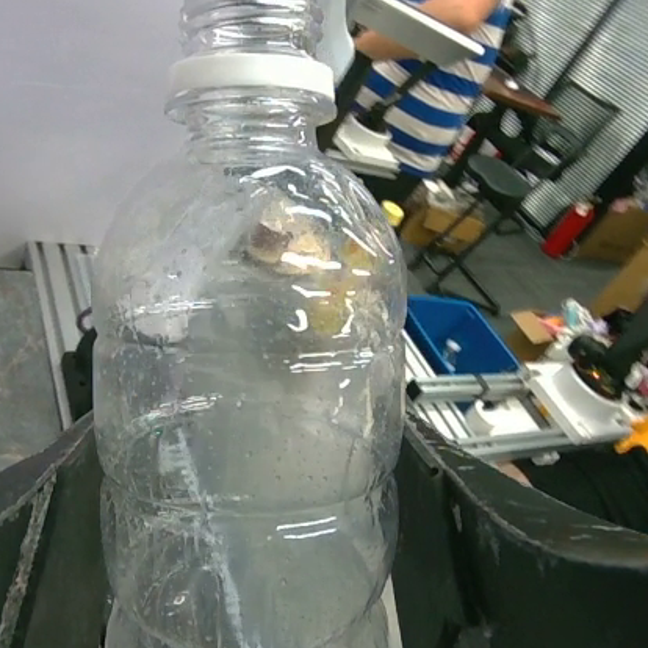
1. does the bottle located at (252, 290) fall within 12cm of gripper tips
Yes.
